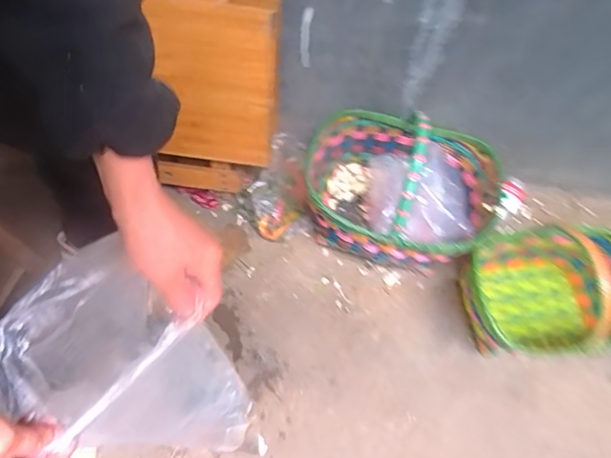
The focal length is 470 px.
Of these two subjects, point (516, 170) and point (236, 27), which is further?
point (516, 170)

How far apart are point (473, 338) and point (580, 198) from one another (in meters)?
0.478

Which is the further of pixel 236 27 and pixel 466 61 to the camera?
pixel 466 61

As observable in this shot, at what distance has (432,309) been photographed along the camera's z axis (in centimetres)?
103.4

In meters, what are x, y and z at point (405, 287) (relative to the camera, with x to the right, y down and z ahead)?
(0.226, 0.132, 1.050)

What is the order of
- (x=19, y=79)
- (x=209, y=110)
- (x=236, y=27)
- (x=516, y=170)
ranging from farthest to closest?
(x=516, y=170) → (x=209, y=110) → (x=236, y=27) → (x=19, y=79)

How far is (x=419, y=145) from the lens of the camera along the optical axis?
0.810m

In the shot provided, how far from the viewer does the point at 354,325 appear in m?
1.020

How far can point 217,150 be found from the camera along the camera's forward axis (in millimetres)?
969

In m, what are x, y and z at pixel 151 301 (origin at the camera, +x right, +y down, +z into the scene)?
(-0.217, 0.102, 0.665)

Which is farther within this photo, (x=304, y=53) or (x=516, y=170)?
(x=516, y=170)

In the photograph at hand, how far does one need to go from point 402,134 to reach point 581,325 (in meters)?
0.561

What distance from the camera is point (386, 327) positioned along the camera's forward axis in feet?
3.338

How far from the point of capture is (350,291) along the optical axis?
1.048 meters

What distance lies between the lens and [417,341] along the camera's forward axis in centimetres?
100.5

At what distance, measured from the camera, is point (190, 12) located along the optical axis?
768 millimetres

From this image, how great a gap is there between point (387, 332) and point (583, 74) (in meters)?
0.638

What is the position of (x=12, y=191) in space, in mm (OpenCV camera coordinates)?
(-712, -90, 1152)

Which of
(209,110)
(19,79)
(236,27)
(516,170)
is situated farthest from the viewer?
(516,170)

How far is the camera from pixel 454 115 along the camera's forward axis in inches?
40.62

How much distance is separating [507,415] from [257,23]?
88.1 cm

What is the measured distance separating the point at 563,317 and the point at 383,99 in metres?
0.612

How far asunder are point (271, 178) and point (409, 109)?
0.333 meters
